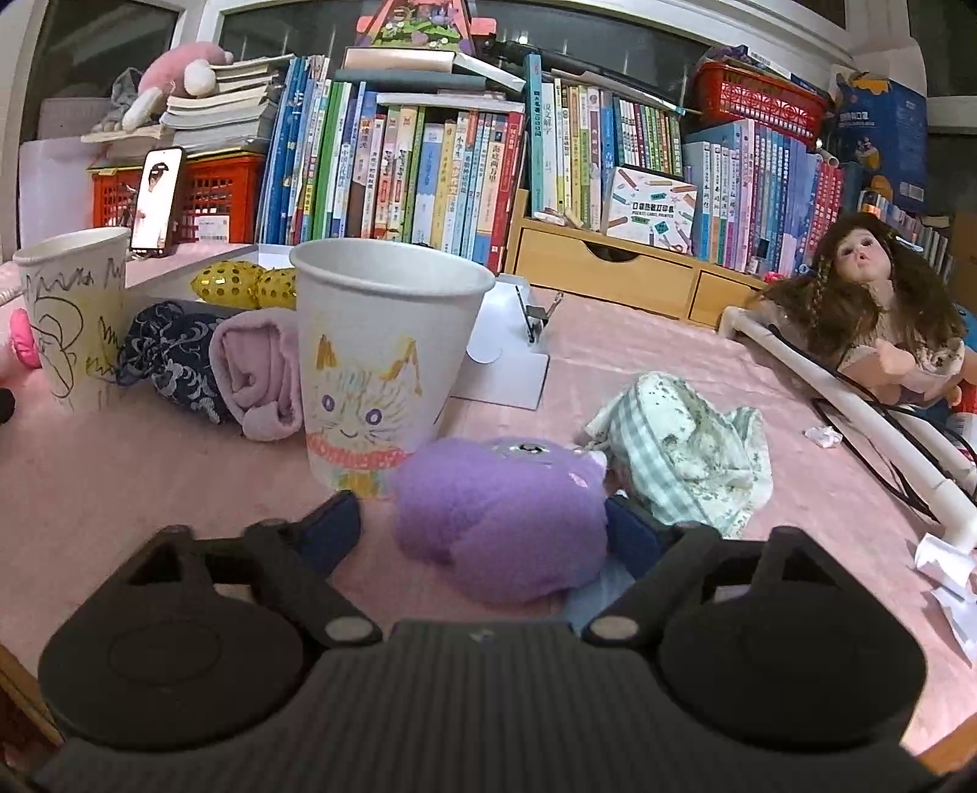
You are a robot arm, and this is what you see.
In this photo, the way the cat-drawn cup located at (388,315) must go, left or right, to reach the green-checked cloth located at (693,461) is right.
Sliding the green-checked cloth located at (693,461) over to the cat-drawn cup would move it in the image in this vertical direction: up.
